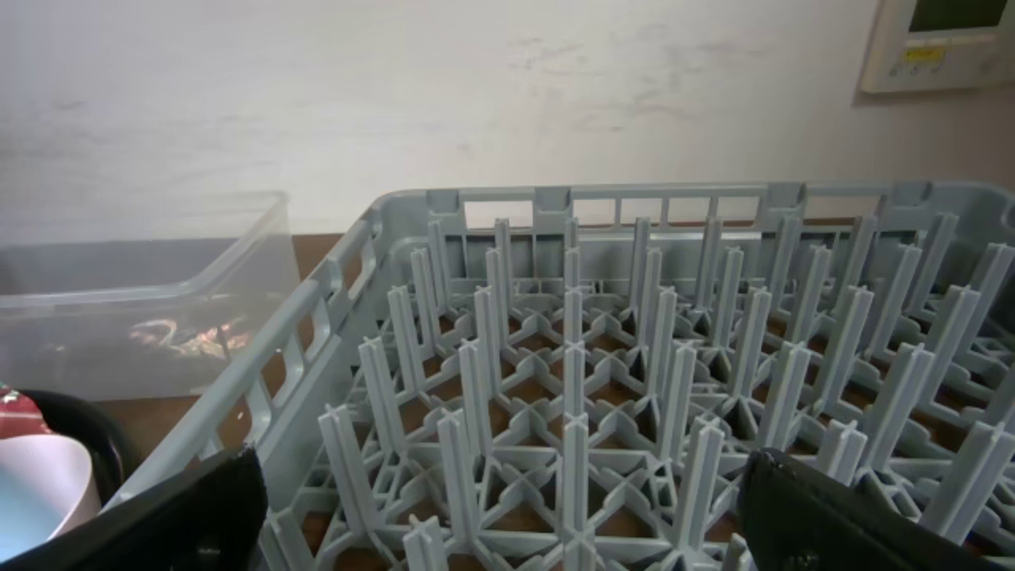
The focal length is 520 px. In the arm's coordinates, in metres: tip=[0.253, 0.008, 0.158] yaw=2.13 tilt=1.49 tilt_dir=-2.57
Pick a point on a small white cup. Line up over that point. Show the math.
Small white cup: at (48, 481)
Where the gripper would land: below the image
Error right in the image ≈ -0.246 m
Error up in the image ≈ 0.114 m
Image right, in the arm's axes = (cos(yaw), sin(yaw)) = (cos(2.13), sin(2.13)) = (-0.531, 0.848)
Image up, in the arm's axes = (-sin(yaw), cos(yaw)) = (-0.848, -0.531)
Move = error right * image right + error up * image up = -0.246 * (-0.531, 0.848) + 0.114 * (-0.848, -0.531) = (0.034, -0.269) m
Goal = tip + move = (0.253, 0.008) + (0.034, -0.269) = (0.287, -0.261) m
Distance to move = sqrt(0.034^2 + (-0.269)^2) = 0.271 m
Lined up already (within 0.02 m)? 0.271 >= 0.02, so no
